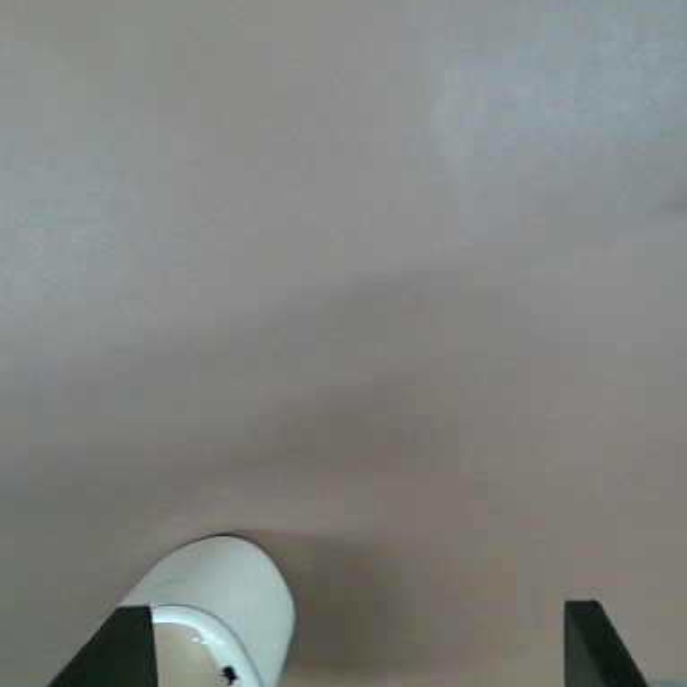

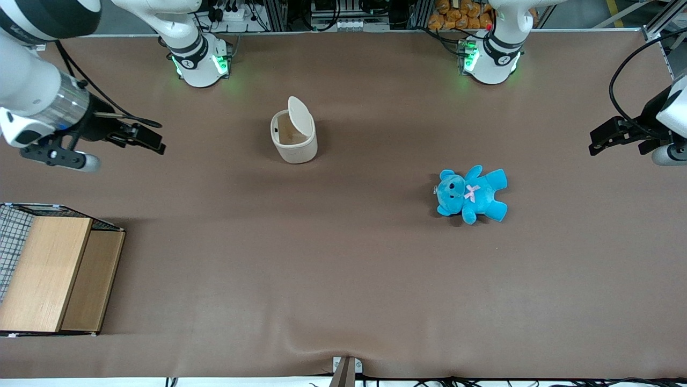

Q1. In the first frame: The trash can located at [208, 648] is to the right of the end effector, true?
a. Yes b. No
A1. b

